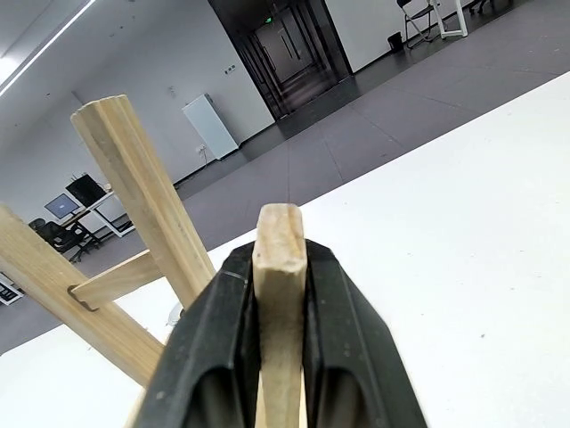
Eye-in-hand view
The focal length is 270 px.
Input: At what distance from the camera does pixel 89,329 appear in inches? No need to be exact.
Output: ~9 inches
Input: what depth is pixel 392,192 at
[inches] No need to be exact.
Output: ~14 inches
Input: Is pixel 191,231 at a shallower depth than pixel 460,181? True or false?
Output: True
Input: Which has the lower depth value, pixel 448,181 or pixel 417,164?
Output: Pixel 448,181
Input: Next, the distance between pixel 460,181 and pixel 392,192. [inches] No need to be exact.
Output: ~3 inches
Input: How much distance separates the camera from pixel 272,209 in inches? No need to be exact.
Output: ~4 inches
